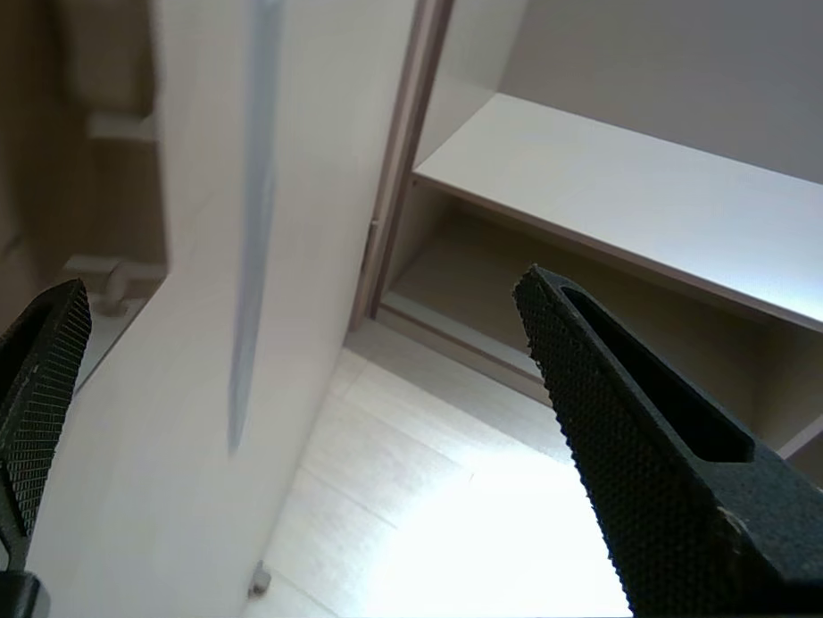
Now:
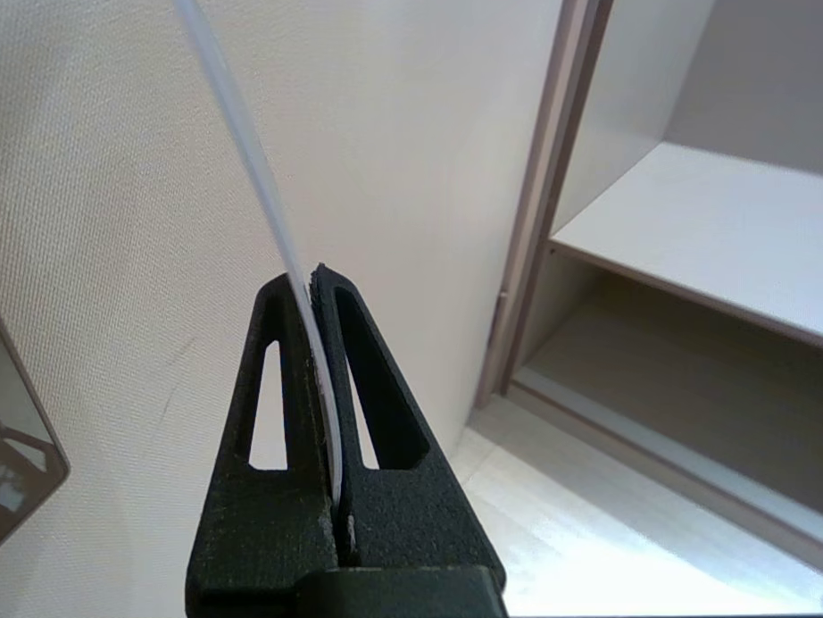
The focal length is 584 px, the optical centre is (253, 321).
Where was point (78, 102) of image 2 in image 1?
out of view
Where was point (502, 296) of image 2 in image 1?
[374, 224]
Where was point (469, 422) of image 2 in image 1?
[345, 344]
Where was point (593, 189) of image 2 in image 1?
[446, 130]
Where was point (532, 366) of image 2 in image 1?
[397, 291]
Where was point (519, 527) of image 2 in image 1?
[390, 427]
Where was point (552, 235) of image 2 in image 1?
[415, 168]
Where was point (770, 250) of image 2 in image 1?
[577, 183]
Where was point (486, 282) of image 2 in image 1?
[363, 209]
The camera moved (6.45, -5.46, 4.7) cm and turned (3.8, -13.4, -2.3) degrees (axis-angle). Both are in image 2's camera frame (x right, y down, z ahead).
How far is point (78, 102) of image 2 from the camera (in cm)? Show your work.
Same point in image 1: out of view, so can't triangulate
Depth ≈ 17.3 cm
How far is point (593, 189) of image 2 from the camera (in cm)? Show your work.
Same point in image 1: (446, 130)
Lens distortion: small
With the camera's turn undone = (446, 130) rotated by (-3.8, 13.4, 2.3) degrees = (615, 164)
Shift in y = 164 - 189 = -25 px
Pixels from centre = 164 - 321 = -157 px
Depth = (focal length · move down - pixels from centre · move ahead) / shift = (584 · (-5.46) - (-157) · 4.7) / (-25) = (-3188.64 - (-737.9)) / (-25) = -2450.74 / (-25) = 98.0 cm
